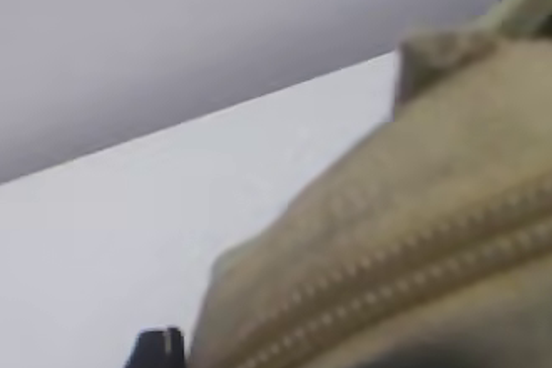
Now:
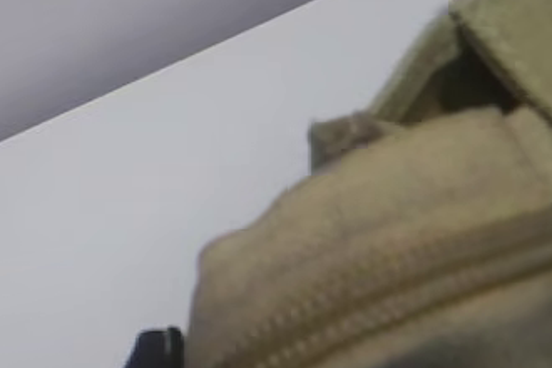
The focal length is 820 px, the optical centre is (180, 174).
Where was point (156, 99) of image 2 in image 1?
[169, 153]
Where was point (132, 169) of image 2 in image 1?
[139, 221]
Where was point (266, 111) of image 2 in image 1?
[287, 171]
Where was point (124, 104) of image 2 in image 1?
[135, 156]
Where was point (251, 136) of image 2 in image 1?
[270, 195]
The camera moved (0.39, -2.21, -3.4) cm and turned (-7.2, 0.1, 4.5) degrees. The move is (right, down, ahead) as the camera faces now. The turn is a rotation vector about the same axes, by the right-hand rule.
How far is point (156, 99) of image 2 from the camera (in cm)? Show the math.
Same point in image 1: (169, 153)
Lens distortion: small
Without the rotation = (169, 153) rotated by (7.2, -0.1, -4.5) degrees = (162, 50)
Shift in y = 50 − 99 = -49 px
Pixels from centre = 50 − 174 = -124 px
Depth = (focal length × move down − pixels from centre × move ahead) ÷ shift = (820 × (-2.21) − (-124) × (-3.4)) ÷ (-49) = (-1812.2 − 421.6) ÷ (-49) = -2233.8 ÷ (-49) = 45.6 cm
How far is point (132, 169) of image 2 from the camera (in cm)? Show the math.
Same point in image 1: (139, 221)
Lens distortion: small
Without the rotation = (139, 221) rotated by (7.2, -0.1, -4.5) degrees = (137, 121)
Shift in y = 121 − 169 = -48 px
Pixels from centre = 121 − 174 = -53 px
Depth = (focal length × move down − pixels from centre × move ahead) ÷ shift = (820 × (-2.21) − (-53) × (-3.4)) ÷ (-48) = (-1812.2 − 180.2) ÷ (-48) = -1992.4 ÷ (-48) = 41.5 cm
